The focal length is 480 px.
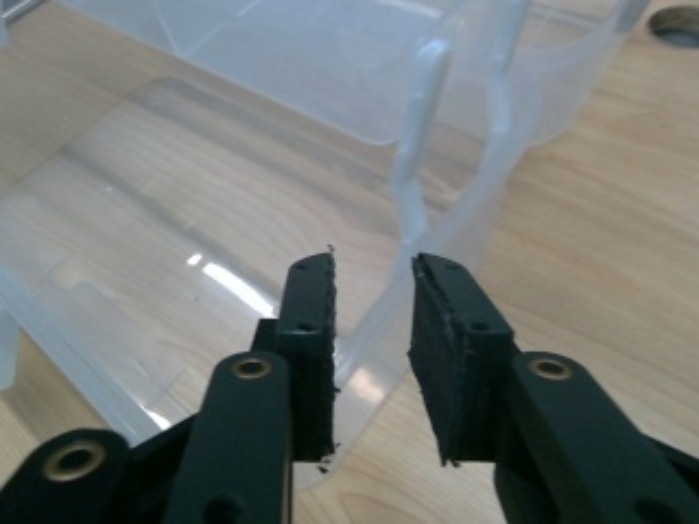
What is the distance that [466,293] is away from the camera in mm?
86

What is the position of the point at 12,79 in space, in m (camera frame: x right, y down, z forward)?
(-0.300, -0.163, 0.409)

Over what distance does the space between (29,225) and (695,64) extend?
0.453m

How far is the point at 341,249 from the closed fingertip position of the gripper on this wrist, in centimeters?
15.8

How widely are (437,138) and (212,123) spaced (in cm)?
16.2

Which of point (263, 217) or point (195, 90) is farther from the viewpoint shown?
point (195, 90)

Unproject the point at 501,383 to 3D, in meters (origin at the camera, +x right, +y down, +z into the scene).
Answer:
(0.024, 0.019, 0.075)

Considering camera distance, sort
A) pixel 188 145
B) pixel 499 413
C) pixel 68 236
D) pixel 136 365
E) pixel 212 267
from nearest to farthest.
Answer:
1. pixel 499 413
2. pixel 136 365
3. pixel 212 267
4. pixel 68 236
5. pixel 188 145

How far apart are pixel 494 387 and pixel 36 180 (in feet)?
1.208

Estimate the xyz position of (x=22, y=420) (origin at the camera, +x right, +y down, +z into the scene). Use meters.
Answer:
(-0.169, 0.082, 0.238)

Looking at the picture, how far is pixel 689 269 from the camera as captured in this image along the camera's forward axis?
0.789 feet

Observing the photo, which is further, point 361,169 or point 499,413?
point 361,169

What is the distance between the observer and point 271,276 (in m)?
0.267

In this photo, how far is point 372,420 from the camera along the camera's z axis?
219 millimetres

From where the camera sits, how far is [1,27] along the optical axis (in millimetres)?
444

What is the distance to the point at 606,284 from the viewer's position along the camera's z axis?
24.1 cm

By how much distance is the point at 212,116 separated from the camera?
1.138 feet

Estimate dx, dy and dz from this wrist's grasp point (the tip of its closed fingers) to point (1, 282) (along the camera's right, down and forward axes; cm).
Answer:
(-13.3, 0.1, 5.6)

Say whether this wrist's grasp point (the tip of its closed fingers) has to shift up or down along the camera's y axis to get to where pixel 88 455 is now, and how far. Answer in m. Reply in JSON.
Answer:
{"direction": "down", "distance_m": 0.017}

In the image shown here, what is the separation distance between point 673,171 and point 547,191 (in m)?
0.071

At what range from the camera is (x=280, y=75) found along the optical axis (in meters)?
0.350

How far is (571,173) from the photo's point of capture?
0.920 ft

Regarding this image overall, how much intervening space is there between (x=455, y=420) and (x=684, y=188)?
0.853 feet

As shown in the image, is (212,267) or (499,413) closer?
(499,413)

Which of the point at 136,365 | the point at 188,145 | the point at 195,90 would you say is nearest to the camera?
the point at 136,365

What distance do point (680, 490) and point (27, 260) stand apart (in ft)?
1.127

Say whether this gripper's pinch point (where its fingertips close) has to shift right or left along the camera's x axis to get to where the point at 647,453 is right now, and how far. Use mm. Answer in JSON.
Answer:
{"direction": "right", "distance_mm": 29}
